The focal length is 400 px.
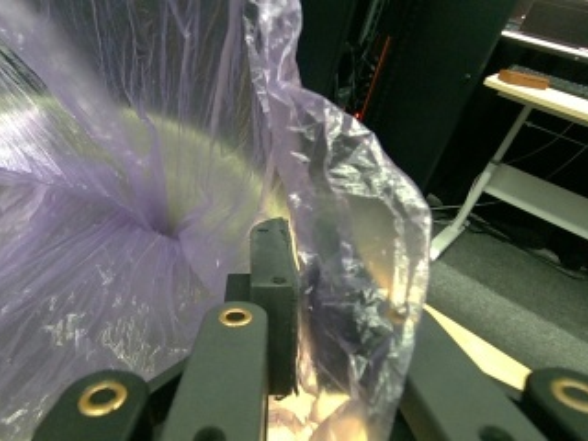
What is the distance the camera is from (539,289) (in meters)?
1.728

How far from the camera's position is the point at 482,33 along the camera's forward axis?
4.723 ft

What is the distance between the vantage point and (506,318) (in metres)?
1.523

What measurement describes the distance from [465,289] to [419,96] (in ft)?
2.628

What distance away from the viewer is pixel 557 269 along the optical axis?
74.23 inches

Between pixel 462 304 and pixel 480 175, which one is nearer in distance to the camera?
pixel 462 304

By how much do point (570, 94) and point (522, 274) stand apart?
0.757 meters

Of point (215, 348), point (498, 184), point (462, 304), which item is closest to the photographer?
point (215, 348)

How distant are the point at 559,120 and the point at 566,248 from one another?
0.589 m

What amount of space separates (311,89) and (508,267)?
3.748 feet

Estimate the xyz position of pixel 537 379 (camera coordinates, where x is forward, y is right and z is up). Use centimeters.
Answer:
(6.1, 3.5, -2.3)

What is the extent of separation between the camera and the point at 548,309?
162.8 centimetres

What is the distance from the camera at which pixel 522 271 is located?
1808 mm

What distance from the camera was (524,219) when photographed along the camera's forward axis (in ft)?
6.332

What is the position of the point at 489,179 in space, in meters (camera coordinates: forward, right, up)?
(1.784, 0.833, 0.177)

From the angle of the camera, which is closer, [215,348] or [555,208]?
[215,348]

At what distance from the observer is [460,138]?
169.6 centimetres
